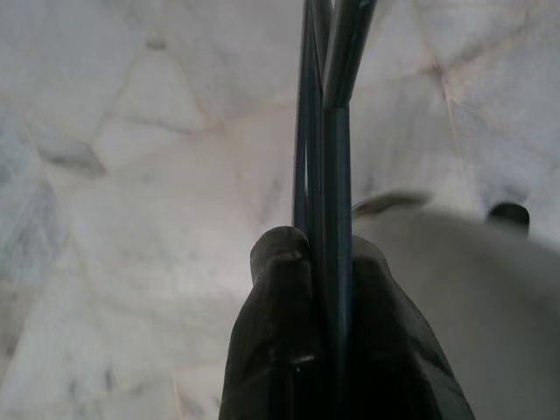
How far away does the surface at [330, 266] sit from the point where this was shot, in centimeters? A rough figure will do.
7 cm or so.

